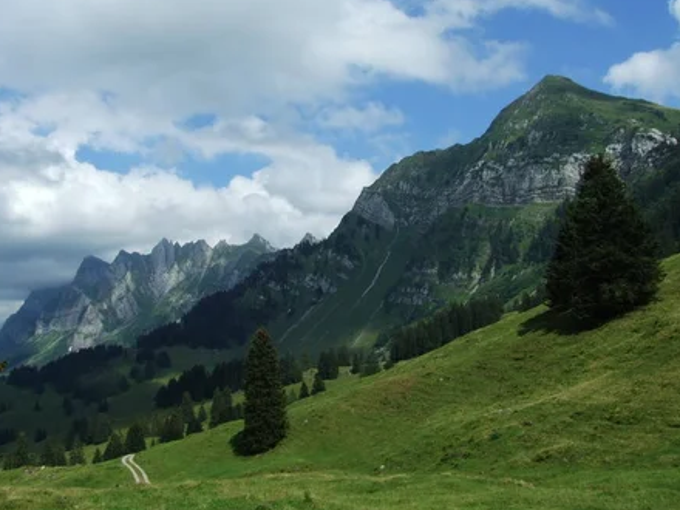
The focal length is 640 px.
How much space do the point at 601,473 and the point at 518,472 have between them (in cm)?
498

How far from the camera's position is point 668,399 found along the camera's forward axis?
40.7 metres

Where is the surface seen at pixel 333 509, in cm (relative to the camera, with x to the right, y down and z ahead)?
(-27, 905, 2286)

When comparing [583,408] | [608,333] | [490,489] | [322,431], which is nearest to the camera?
[490,489]

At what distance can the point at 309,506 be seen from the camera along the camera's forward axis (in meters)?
22.7

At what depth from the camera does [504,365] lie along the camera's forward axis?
65.1 metres

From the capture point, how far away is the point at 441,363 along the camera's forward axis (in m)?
76.5

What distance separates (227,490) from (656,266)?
1913 inches

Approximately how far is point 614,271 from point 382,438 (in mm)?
27176

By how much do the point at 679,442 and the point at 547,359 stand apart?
2579cm

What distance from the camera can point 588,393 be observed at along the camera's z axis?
46181mm

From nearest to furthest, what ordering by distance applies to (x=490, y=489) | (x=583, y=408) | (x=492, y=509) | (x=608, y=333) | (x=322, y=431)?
(x=492, y=509), (x=490, y=489), (x=583, y=408), (x=608, y=333), (x=322, y=431)

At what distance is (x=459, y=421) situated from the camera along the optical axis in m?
53.4

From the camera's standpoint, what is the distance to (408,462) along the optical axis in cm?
4767

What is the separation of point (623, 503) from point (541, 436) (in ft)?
48.5

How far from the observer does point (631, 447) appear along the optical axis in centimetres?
3670

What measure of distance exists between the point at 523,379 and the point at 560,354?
173 inches

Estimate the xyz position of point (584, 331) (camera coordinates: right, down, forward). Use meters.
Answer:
(23.37, 7.33, 63.25)

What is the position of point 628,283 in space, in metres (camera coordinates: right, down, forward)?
(26.74, 2.66, 61.74)

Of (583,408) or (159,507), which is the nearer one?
(159,507)

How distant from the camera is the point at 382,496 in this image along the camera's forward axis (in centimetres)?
3245

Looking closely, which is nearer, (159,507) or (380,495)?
(159,507)

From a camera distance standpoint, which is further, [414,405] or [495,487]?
[414,405]
